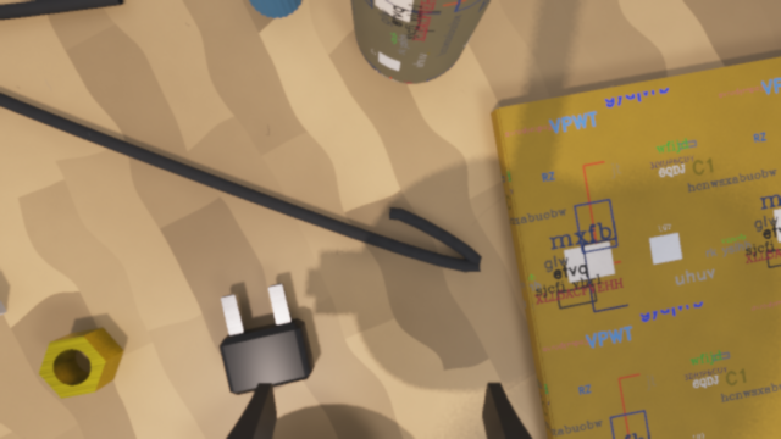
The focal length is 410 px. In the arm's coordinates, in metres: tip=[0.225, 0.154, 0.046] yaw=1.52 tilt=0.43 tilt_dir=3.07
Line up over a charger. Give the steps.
Charger: pixel (265, 346)
Spot straight below the gripper: (379, 345)
Offset right in the picture ≈ -0.051 m
Offset up in the picture ≈ 0.003 m
Picture right, in the arm's axes = (cos(yaw), sin(yaw)) = (cos(1.52), sin(1.52)) = (0.051, 0.999)
Picture up, in the arm's axes = (-sin(yaw), cos(yaw)) = (-0.999, 0.051)
Move = offset right × picture right + offset up × picture up = -0.051 × (0.051, 0.999) + 0.003 × (-0.999, 0.051) = (-0.006, -0.051) m
Goal = tip + move = (0.225, 0.154) + (-0.006, -0.051) = (0.219, 0.103) m
Distance to move = √((-0.006)² + (-0.051)²) = 0.051 m
Already lined up (within 0.02 m)? 0.051 ≥ 0.02, so no
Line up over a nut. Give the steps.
Nut: pixel (67, 366)
Spot straight below the gripper: (379, 345)
Offset right in the picture ≈ -0.144 m
Offset up in the picture ≈ -0.008 m
Picture right, in the arm's axes = (cos(yaw), sin(yaw)) = (cos(1.52), sin(1.52)) = (0.051, 0.999)
Picture up, in the arm's axes = (-sin(yaw), cos(yaw)) = (-0.999, 0.051)
Move = offset right × picture right + offset up × picture up = -0.144 × (0.051, 0.999) + (-0.008) × (-0.999, 0.051) = (0.001, -0.144) m
Goal = tip + move = (0.225, 0.154) + (0.001, -0.144) = (0.226, 0.010) m
Distance to move = √(0.001² + (-0.144)²) = 0.144 m
Already lined up (within 0.02 m)? 0.144 ≥ 0.02, so no
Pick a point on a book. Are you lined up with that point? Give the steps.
Book: pixel (652, 254)
Spot straight below the gripper: (379, 345)
Offset right in the picture ≈ 0.127 m
Offset up in the picture ≈ 0.046 m
Picture right, in the arm's axes = (cos(yaw), sin(yaw)) = (cos(1.52), sin(1.52)) = (0.051, 0.999)
Picture up, in the arm's axes = (-sin(yaw), cos(yaw)) = (-0.999, 0.051)
Move = offset right × picture right + offset up × picture up = 0.127 × (0.051, 0.999) + 0.046 × (-0.999, 0.051) = (-0.039, 0.129) m
Goal = tip + move = (0.225, 0.154) + (-0.039, 0.129) = (0.186, 0.283) m
Distance to move = √((-0.039)² + 0.129²) = 0.135 m
Lined up (within 0.02 m)? 0.135 ≥ 0.02, so no
